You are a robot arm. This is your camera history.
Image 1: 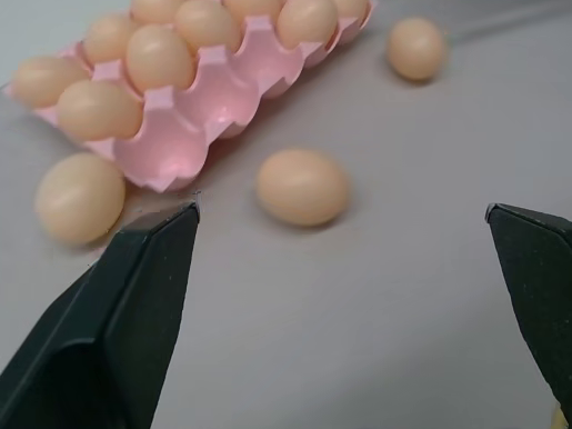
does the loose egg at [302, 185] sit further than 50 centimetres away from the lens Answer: No.
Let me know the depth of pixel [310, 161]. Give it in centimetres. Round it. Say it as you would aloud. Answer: Twenty-one centimetres.
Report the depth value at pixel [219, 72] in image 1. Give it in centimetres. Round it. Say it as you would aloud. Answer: Twenty-six centimetres.
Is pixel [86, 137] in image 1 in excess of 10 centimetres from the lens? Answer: Yes.
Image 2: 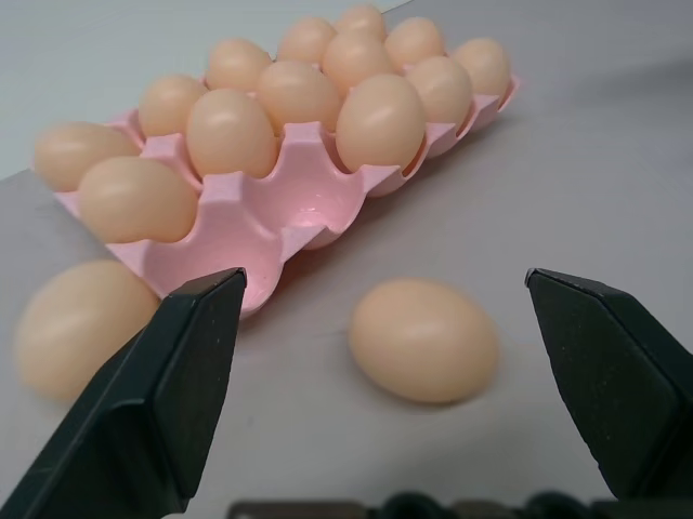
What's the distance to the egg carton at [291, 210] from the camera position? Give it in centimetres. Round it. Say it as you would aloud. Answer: Eighteen centimetres.
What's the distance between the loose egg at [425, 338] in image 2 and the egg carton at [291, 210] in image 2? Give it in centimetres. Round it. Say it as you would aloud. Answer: Nine centimetres.
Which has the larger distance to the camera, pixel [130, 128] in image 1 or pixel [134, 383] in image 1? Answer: Pixel [130, 128] in image 1.
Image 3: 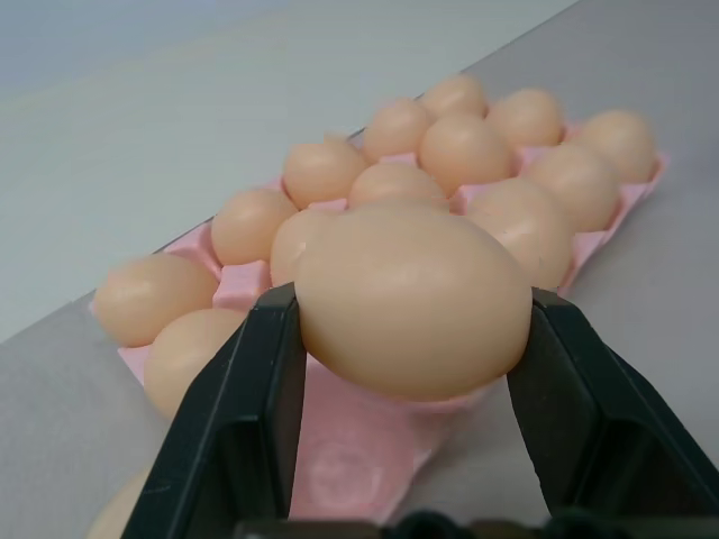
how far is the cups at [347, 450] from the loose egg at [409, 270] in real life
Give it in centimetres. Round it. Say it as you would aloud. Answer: Eight centimetres.
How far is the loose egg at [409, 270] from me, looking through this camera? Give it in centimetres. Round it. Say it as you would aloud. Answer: Eight centimetres.
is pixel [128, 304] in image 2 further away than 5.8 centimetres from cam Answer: Yes.
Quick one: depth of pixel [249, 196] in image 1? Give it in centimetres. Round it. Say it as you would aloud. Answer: Twenty-four centimetres.
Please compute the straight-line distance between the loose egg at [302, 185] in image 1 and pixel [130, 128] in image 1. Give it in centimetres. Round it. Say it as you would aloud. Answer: Ten centimetres.
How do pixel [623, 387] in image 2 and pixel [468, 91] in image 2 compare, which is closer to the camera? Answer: Pixel [623, 387] in image 2.
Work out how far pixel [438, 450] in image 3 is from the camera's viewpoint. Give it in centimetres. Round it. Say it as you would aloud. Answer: Fourteen centimetres.
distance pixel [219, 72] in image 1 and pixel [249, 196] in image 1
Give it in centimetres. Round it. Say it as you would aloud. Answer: Eight centimetres.
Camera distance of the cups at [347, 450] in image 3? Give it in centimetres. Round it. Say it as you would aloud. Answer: Thirteen centimetres.
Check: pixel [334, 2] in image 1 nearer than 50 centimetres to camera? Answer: Yes.
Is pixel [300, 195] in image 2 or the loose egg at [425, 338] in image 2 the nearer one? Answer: The loose egg at [425, 338] in image 2.
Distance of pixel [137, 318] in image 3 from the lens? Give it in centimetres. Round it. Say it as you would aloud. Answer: Fifteen centimetres.
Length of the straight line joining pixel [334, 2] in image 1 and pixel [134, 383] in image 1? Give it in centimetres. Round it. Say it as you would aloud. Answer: Thirty centimetres.
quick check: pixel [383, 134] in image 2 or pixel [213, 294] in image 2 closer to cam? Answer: Pixel [213, 294] in image 2.
